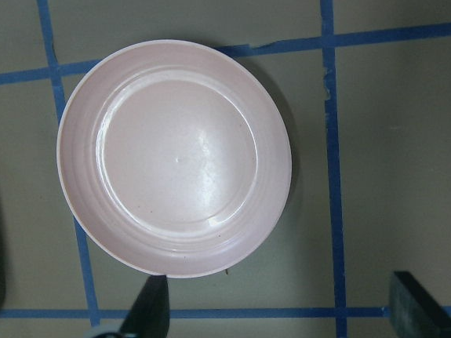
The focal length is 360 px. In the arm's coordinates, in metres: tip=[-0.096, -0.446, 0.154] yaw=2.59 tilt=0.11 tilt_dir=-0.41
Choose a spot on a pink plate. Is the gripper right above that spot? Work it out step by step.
Pink plate: at (173, 146)
Spot straight below the gripper: (284, 196)
Error right in the image ≈ -0.098 m
Error up in the image ≈ 0.043 m
Image right, in the arm's axes = (cos(yaw), sin(yaw)) = (cos(2.59), sin(2.59)) = (-0.852, 0.524)
Image up, in the arm's axes = (-sin(yaw), cos(yaw)) = (-0.524, -0.852)
Move = error right × image right + error up × image up = -0.098 × (-0.852, 0.524) + 0.043 × (-0.524, -0.852) = (0.061, -0.088) m
New position = tip + move = (-0.096, -0.446) + (0.061, -0.088) = (-0.035, -0.534) m
Distance to move = √(0.061² + (-0.088)²) = 0.107 m
Lined up (within 0.02 m)? 0.107 ≥ 0.02, so no
